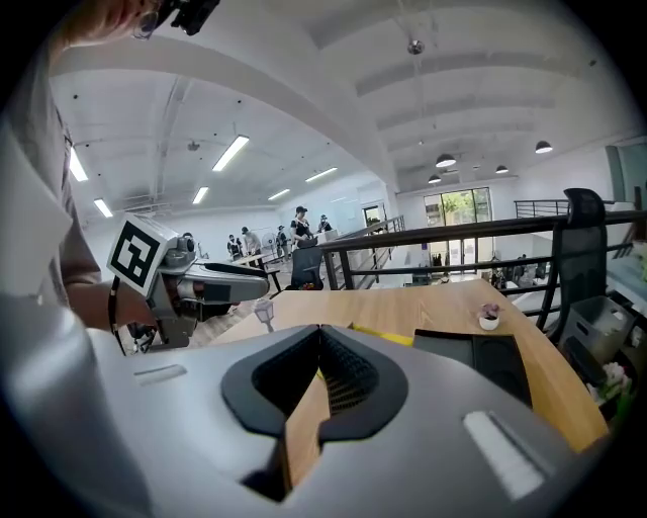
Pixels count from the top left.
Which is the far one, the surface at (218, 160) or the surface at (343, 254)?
the surface at (218, 160)
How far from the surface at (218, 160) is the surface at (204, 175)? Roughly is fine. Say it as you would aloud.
two hundred fifty-two centimetres
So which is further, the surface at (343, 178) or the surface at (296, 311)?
the surface at (343, 178)
